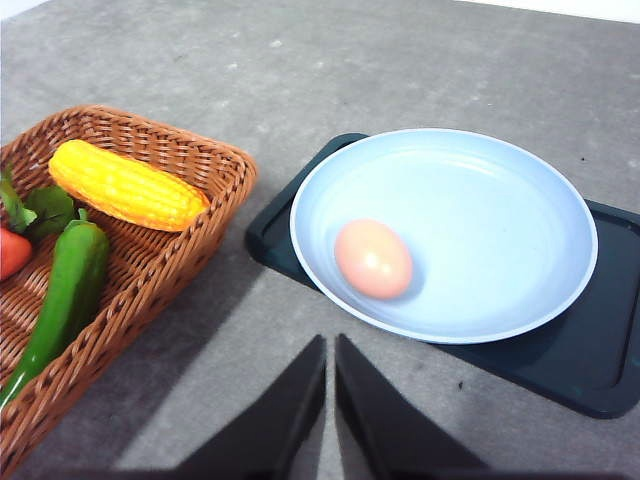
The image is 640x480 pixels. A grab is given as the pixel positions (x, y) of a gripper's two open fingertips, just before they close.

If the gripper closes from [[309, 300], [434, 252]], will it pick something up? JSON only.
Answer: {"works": false, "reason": "blocked"}

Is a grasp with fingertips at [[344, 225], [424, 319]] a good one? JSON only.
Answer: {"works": true}

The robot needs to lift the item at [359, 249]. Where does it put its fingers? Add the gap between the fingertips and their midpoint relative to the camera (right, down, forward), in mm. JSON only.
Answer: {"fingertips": [[317, 254], [430, 289]], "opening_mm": 77, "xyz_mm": [28, 21, 292]}

